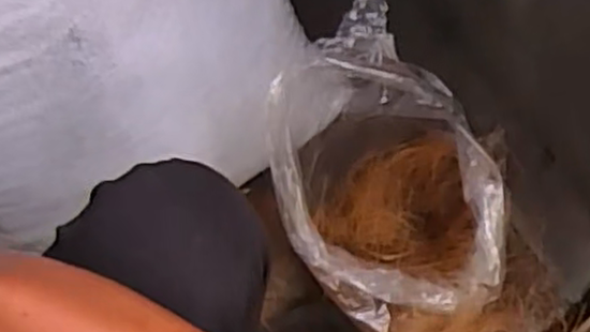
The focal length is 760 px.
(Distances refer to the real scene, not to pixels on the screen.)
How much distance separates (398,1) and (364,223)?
309 mm

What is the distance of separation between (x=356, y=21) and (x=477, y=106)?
280mm

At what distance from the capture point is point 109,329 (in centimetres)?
34.7

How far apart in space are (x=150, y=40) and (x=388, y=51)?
219 millimetres

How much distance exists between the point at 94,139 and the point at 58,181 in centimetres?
5.9

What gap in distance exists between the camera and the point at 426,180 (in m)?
0.81

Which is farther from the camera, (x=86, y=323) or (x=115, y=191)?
(x=115, y=191)

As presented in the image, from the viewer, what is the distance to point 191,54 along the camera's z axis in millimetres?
733

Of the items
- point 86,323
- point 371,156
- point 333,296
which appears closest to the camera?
point 86,323

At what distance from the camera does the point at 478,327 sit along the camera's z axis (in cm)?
78.9

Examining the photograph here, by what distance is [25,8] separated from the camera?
2.107 ft

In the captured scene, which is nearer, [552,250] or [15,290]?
[15,290]

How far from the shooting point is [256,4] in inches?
30.84

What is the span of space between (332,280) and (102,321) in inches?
15.34

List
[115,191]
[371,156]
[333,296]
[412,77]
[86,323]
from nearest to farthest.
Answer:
1. [86,323]
2. [115,191]
3. [412,77]
4. [333,296]
5. [371,156]

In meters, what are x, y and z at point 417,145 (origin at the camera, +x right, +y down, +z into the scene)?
(0.133, -0.023, 0.821)

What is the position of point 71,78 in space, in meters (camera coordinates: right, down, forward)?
(-0.199, -0.078, 0.683)

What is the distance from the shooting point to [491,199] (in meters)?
0.67

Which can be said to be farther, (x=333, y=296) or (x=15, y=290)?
(x=333, y=296)

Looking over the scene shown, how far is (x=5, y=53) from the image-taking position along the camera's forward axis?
0.66 m

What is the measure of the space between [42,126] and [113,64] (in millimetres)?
87

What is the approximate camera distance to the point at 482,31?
0.86 m

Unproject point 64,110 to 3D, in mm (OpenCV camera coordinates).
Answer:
(-208, -50, 693)
